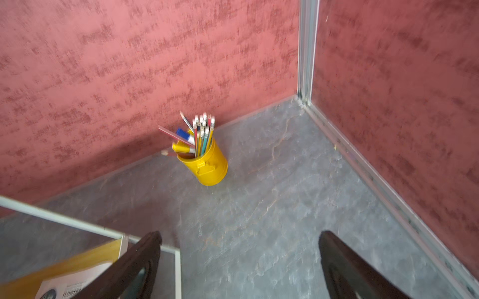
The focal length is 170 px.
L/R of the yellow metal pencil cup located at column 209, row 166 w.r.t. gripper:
left
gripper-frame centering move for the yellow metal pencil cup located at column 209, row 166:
left by 0.064 meters, down by 0.117 meters
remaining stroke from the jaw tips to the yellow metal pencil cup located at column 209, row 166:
0.257 meters
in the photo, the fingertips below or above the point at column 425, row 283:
above
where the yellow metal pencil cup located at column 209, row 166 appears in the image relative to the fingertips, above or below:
above
